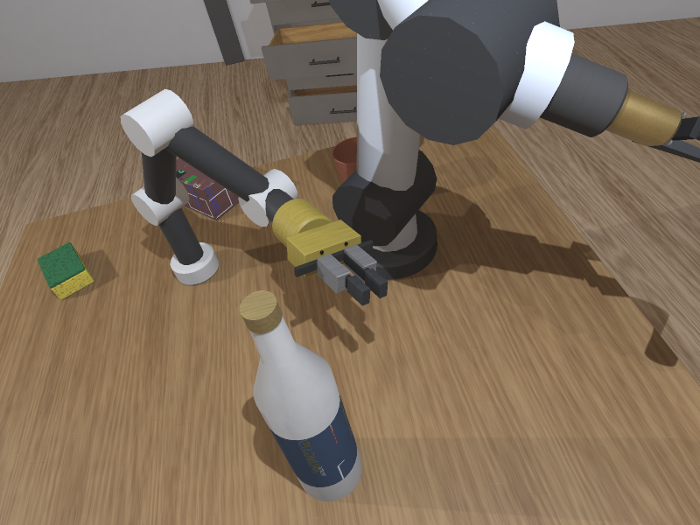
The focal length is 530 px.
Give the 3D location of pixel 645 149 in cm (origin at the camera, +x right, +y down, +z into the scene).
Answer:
(105.9, -40.6, 189.5)

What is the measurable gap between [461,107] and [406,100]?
2.01 inches

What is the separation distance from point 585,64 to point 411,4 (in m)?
0.153

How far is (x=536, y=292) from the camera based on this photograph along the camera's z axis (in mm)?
755

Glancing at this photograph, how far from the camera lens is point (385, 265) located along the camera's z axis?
79.5 centimetres

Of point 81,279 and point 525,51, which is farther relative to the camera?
point 81,279

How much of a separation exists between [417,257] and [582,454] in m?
0.342

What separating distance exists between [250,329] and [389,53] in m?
0.247

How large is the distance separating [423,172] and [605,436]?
0.407 metres

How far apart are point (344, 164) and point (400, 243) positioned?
0.172m

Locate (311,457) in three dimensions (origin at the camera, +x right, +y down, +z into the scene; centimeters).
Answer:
(-3.8, 19.0, 51.7)

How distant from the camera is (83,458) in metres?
0.687

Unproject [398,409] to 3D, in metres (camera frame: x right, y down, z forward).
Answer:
(0.061, 0.184, 0.663)

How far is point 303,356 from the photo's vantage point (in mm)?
461

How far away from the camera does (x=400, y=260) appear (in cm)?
79.5

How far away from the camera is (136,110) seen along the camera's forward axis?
0.606m

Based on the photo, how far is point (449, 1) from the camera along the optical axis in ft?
1.305

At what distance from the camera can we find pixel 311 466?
1.746ft

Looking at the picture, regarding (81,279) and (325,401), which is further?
(81,279)

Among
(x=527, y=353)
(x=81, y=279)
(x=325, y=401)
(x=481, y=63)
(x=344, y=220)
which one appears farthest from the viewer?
(x=81, y=279)

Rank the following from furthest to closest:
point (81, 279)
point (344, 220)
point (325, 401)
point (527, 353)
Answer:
1. point (81, 279)
2. point (344, 220)
3. point (527, 353)
4. point (325, 401)

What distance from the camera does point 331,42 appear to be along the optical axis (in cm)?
196.6
